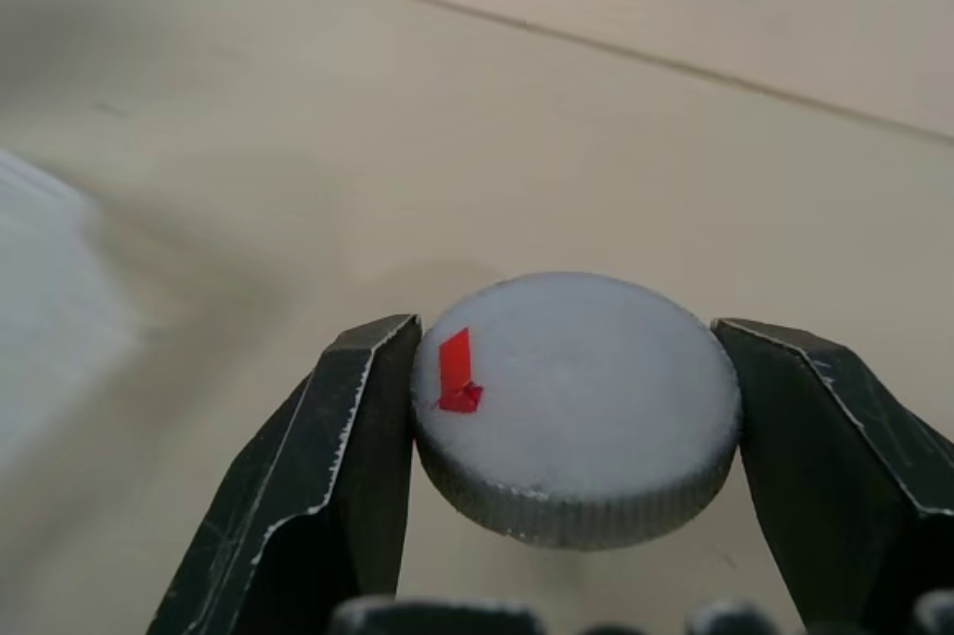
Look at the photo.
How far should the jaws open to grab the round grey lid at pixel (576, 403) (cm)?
4.3 centimeters, roughly.

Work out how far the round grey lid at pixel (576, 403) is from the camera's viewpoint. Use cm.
It's about 8.3 centimeters away.

